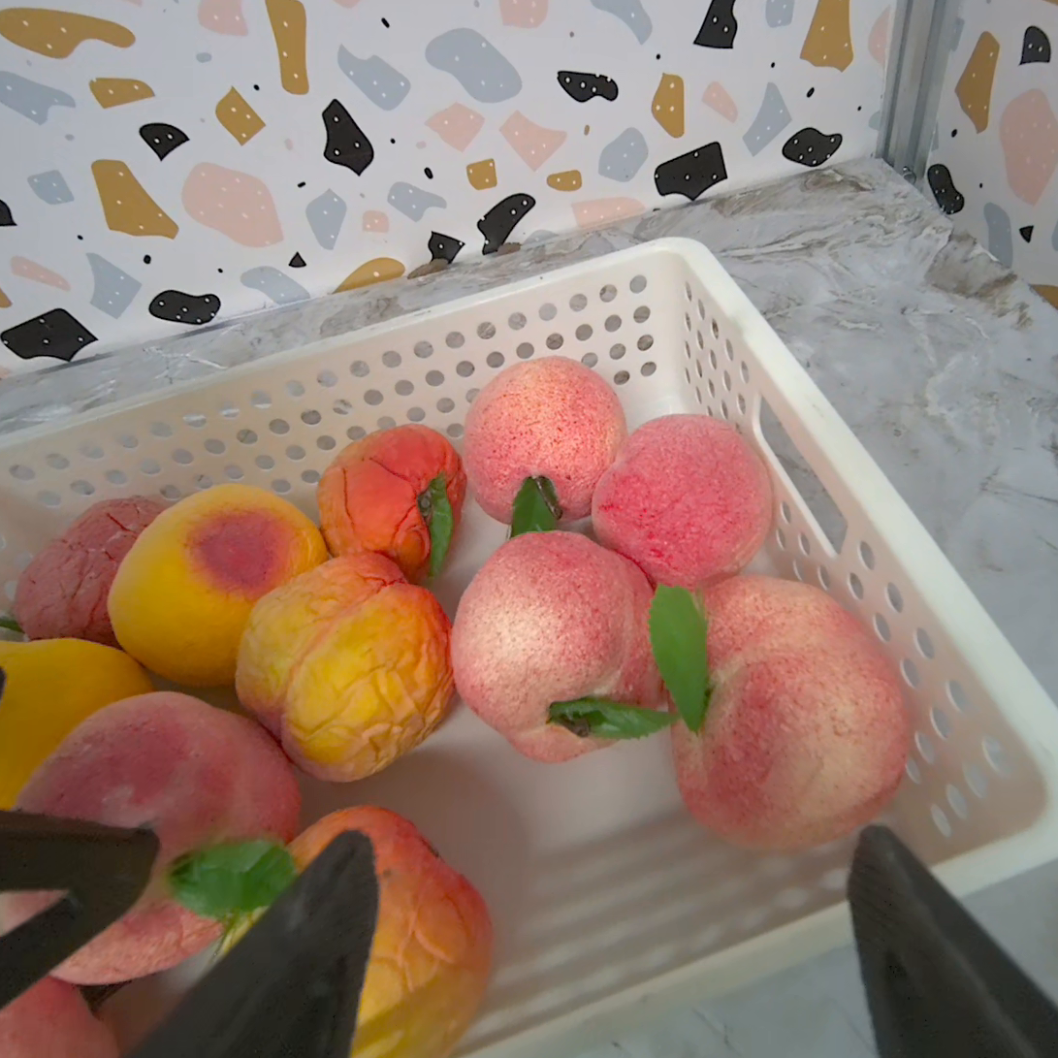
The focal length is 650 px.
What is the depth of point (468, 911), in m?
0.177
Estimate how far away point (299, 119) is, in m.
0.432
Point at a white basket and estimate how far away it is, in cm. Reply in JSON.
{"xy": [643, 916], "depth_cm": 20.8}
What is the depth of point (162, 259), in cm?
47.1
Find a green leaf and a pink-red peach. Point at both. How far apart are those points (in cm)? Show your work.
Green leaf: pixel (675, 618), depth ≈ 17.6 cm
Pink-red peach: pixel (682, 496), depth ≈ 22.8 cm
Gap in the image plane ≈ 3.1 cm
Depth gap = 22.8 - 17.6 = 5.2 cm
Distance = √(gap in the image plane² + depth gap²) = √(3.1² + 5.2²) = 6.1 cm
